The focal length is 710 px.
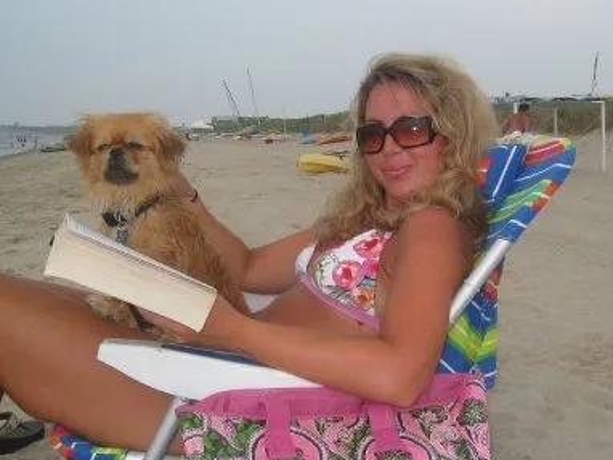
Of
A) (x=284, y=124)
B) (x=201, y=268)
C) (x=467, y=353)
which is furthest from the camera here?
(x=284, y=124)

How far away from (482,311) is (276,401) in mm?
625

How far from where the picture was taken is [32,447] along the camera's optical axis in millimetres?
2716

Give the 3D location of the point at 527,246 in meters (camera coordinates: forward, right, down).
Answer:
(6.27, 1.99, 0.14)

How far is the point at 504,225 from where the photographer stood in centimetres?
168

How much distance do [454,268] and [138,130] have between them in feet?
7.90

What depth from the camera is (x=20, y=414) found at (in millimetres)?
3164

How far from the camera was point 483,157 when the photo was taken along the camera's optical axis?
1.96 m

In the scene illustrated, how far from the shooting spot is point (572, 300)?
14.6 feet

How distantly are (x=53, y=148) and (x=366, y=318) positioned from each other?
1368 inches

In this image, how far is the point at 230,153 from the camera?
25.6m

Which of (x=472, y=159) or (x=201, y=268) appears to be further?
(x=201, y=268)

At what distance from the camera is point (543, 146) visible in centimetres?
196

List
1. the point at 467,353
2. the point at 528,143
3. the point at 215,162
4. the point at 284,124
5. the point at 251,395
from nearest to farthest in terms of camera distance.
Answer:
the point at 251,395 < the point at 467,353 < the point at 528,143 < the point at 215,162 < the point at 284,124

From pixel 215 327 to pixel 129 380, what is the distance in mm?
407

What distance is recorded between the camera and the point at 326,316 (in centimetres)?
198

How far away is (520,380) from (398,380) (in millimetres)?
2111

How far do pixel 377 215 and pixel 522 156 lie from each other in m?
0.43

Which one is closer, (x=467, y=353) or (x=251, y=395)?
(x=251, y=395)

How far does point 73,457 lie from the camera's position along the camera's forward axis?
1.63 meters

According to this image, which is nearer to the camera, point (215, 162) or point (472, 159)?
point (472, 159)

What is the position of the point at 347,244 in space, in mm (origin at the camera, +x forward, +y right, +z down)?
(1927, 112, 39)

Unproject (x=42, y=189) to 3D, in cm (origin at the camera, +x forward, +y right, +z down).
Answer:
(1388, -505, -77)
